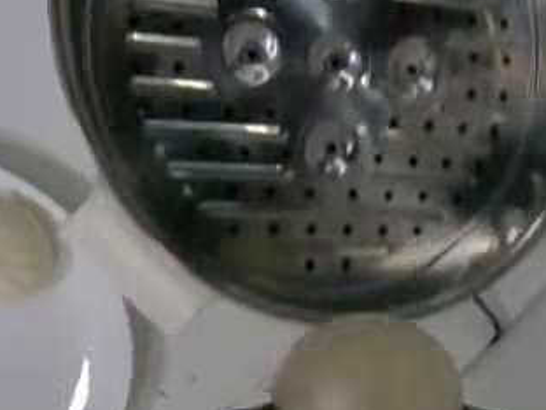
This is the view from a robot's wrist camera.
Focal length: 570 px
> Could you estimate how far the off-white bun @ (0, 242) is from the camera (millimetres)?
446 mm
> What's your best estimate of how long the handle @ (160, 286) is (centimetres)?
9.2 cm
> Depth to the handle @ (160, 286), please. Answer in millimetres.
354 mm
